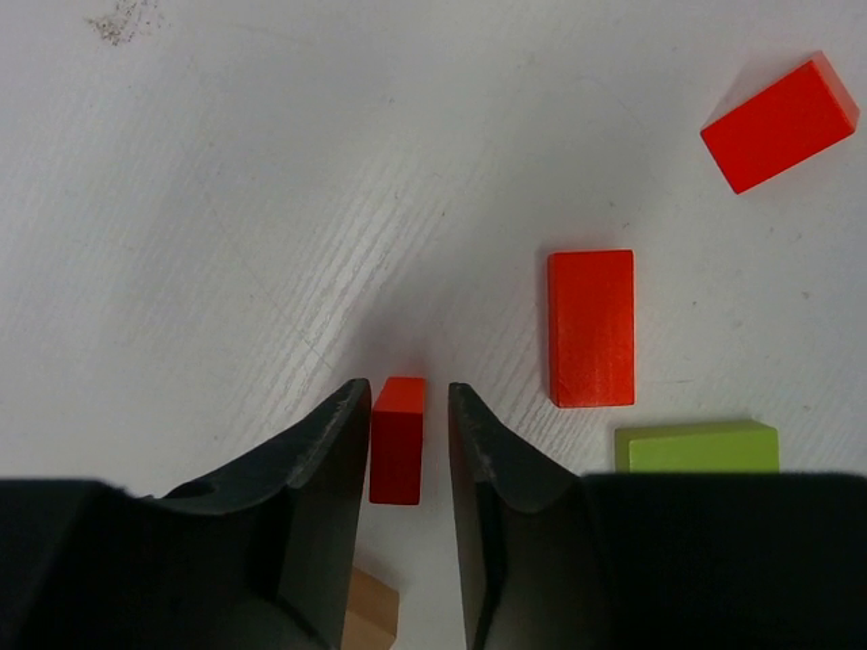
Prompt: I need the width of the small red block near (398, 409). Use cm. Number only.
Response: 1.3

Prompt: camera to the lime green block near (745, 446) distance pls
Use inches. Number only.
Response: 6.7

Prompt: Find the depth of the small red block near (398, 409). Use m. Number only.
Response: 0.135

